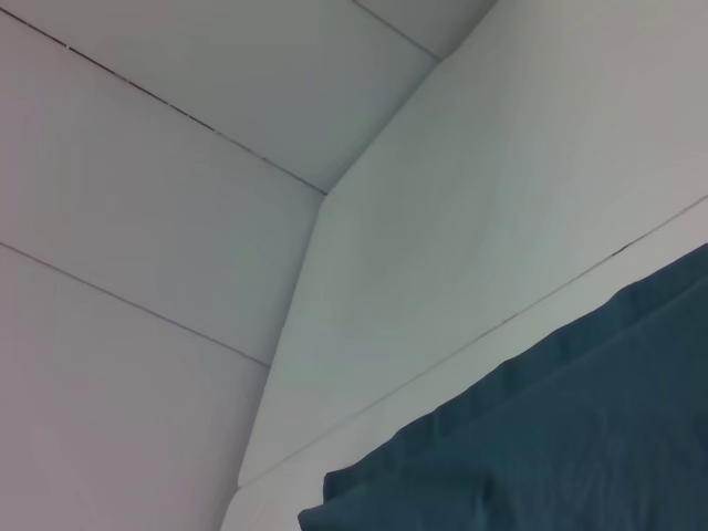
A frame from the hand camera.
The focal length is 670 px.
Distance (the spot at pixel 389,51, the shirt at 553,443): 778 mm
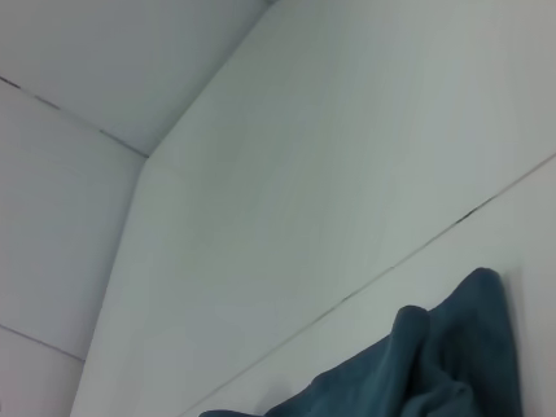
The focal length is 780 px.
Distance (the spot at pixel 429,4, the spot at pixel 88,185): 730 mm
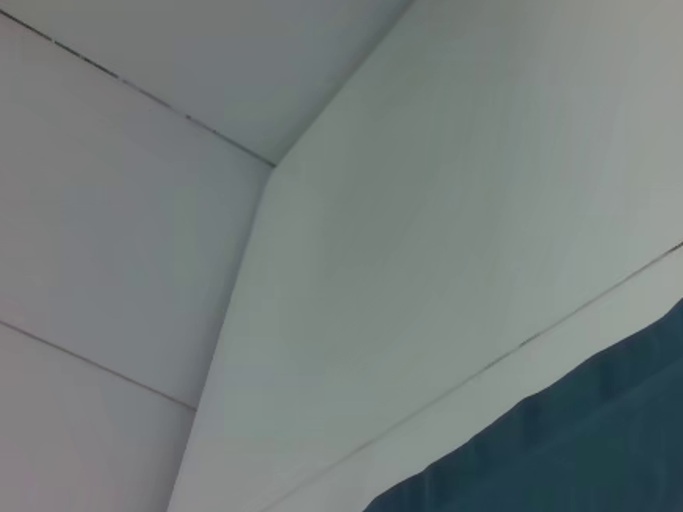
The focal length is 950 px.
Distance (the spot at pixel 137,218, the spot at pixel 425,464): 706 mm
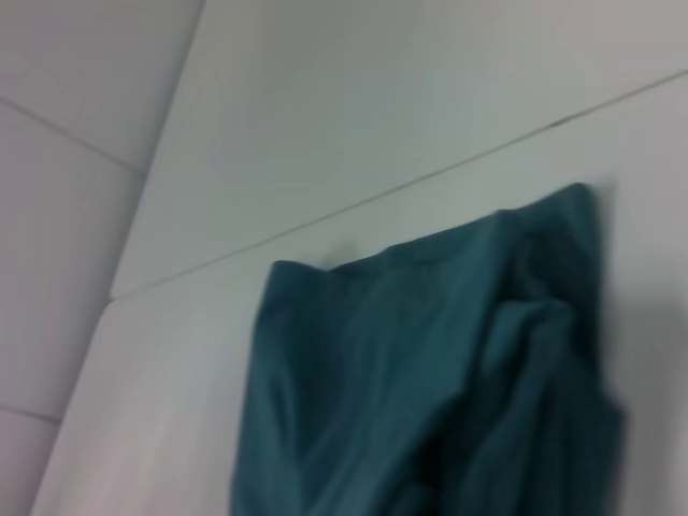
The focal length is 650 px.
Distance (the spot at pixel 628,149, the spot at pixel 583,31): 107 mm
